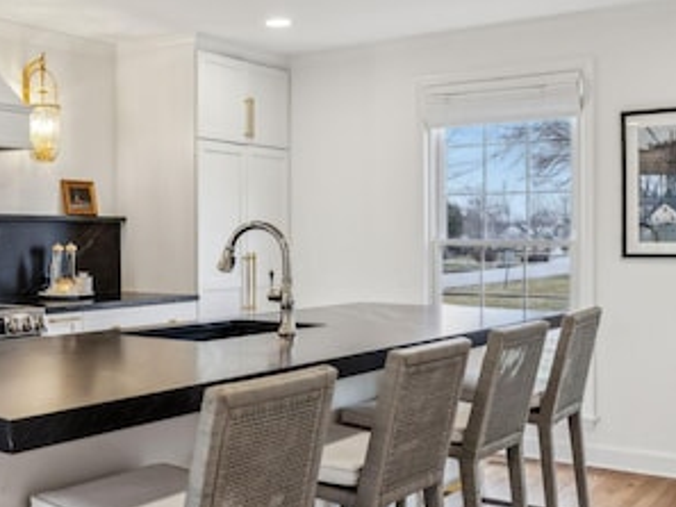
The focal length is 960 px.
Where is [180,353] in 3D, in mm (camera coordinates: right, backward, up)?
(-417, -2513, -266)

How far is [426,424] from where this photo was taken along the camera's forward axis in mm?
2517

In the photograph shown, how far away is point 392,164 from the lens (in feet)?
19.4

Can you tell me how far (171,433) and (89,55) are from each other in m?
3.64

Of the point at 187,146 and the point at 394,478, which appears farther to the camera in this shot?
the point at 187,146

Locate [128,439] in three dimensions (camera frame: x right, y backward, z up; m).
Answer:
(-0.51, -2.32, -0.46)

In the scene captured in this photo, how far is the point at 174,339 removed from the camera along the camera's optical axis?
3.00m

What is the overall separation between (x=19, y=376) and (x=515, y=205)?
3989mm

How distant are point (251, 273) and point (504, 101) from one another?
68.4 inches

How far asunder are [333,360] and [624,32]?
3.44 meters

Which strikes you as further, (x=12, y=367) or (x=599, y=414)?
(x=599, y=414)

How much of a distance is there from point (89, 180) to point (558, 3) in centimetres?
275

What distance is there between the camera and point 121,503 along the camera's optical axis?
6.31ft

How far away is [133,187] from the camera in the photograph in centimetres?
570

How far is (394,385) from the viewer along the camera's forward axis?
2320 millimetres

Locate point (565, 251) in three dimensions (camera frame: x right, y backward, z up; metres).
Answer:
(1.22, -5.48, 0.01)

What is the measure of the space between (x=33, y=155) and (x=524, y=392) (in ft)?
10.5

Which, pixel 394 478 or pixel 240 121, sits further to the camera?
pixel 240 121

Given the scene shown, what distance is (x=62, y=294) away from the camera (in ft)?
16.3

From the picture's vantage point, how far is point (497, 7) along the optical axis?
5113 mm

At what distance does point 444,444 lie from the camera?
8.66 feet
